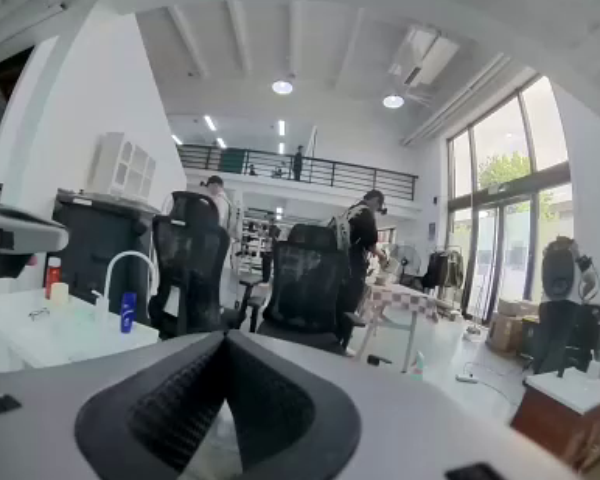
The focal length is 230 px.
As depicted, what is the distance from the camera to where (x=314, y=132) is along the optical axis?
687.3cm

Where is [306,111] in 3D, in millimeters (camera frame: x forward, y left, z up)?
(6821, -382, 3957)

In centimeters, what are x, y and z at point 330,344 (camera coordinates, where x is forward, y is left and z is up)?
(139.1, -19.6, -61.1)

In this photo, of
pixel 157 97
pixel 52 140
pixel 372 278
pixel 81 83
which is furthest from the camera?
pixel 157 97

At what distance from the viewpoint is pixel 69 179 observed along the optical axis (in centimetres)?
154.9

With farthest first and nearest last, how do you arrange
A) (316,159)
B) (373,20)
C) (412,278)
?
(316,159) → (412,278) → (373,20)

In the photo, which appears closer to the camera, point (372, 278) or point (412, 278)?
point (372, 278)

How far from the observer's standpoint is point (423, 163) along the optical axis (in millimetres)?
6695

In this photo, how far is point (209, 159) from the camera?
637.7 cm

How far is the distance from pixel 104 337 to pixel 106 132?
8.495 ft

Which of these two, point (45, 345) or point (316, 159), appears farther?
point (316, 159)

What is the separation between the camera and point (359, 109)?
690.7 centimetres

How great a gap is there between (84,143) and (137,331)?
2.268 metres

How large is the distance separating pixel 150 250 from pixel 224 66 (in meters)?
7.472

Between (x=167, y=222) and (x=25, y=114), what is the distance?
106.8 centimetres

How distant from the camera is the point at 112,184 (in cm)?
199.0

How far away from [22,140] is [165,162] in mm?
3312

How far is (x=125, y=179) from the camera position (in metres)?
2.228

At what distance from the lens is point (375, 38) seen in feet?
14.803

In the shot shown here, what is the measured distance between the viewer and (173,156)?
12.884 feet

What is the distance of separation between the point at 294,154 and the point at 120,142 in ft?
17.913

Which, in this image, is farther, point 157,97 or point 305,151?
point 305,151

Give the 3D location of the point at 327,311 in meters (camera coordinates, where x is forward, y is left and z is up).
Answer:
(1.632, -0.194, -0.484)
